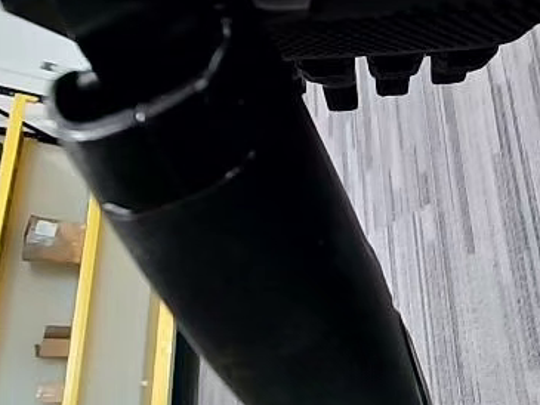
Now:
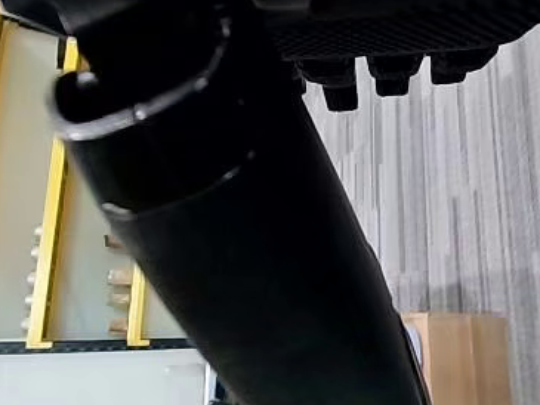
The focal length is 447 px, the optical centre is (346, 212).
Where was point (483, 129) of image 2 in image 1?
[412, 287]
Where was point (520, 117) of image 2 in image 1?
[444, 285]
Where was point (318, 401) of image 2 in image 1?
on the gripper
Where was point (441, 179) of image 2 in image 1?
hidden
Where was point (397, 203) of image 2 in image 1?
hidden
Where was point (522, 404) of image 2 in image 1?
out of view
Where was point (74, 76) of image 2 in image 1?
on the gripper
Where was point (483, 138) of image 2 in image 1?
[412, 296]
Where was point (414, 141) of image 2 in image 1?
hidden
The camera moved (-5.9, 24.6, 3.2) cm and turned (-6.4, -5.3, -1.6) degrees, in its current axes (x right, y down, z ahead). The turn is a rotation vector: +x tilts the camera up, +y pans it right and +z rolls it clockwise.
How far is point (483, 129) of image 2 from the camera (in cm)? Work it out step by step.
In image 1: (412, 287)
Lens distortion: small
Corrected for the turn = (412, 287) rotated by (6.4, 5.3, 1.6) degrees = (452, 240)
Shift in y = 240 - 129 = 111 px
Pixels from centre = 240 - 212 = 28 px
Depth = (focal length * move down - pixels from centre * move ahead) / shift = (447 * 24.6 - 28 * 3.2) / 111 = (10996.2 - 89.6) / 111 = 10906.6 / 111 = 98.3 cm
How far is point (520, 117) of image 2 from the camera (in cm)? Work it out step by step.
In image 1: (444, 285)
Lens distortion: small
Corrected for the turn = (444, 285) rotated by (6.4, 5.3, 1.6) degrees = (485, 239)
Shift in y = 239 - 117 = 122 px
Pixels from centre = 239 - 212 = 27 px
Depth = (focal length * move down - pixels from centre * move ahead) / shift = (447 * 24.6 - 27 * 3.2) / 122 = (10996.2 - 86.4) / 122 = 10909.8 / 122 = 89.4 cm
